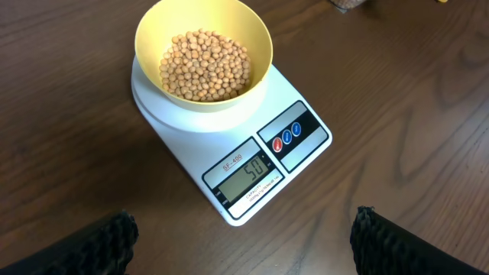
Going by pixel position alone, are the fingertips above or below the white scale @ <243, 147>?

Below

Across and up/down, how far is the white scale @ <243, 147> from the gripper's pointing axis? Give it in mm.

Left by 3 mm, then down by 50 mm

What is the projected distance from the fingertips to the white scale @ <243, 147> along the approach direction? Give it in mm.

156 mm

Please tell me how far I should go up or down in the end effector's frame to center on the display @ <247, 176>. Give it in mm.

Down by 72 mm

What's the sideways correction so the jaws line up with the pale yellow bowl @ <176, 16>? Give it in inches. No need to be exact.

Left by 3 in

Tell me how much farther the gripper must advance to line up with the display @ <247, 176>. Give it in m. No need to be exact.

0.14 m

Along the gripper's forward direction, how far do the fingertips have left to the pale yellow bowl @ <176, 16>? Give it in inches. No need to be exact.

8 in

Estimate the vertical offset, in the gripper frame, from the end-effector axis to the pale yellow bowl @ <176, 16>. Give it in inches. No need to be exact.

Up by 3 in

